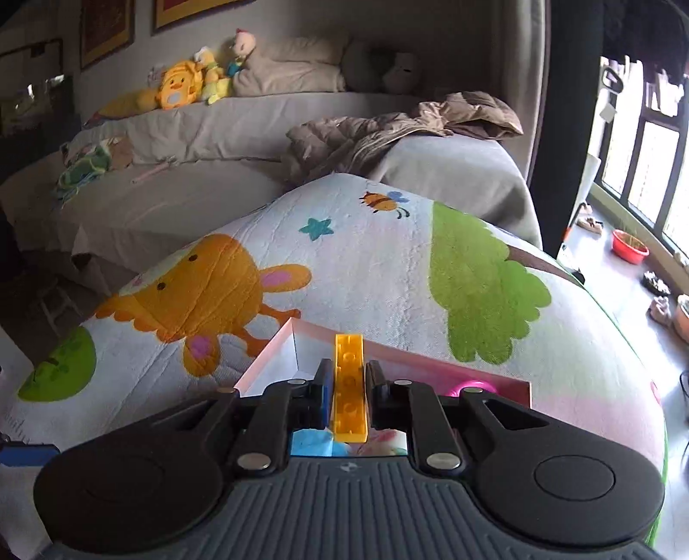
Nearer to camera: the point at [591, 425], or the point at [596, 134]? the point at [591, 425]
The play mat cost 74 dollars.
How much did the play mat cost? The play mat cost 74 dollars.
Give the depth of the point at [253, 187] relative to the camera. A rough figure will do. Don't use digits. eighty-eight centimetres
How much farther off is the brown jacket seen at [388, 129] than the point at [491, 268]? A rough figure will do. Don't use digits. twenty-three centimetres
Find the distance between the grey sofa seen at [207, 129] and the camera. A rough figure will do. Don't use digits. one hundred nineteen centimetres
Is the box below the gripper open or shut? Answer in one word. Open
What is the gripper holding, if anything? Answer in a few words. A yellow toy brick
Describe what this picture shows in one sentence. A black gripper holds a yellow toy brick over a box on a mat with cartoon animals, with a grey sofa topped with soft toys behind it.
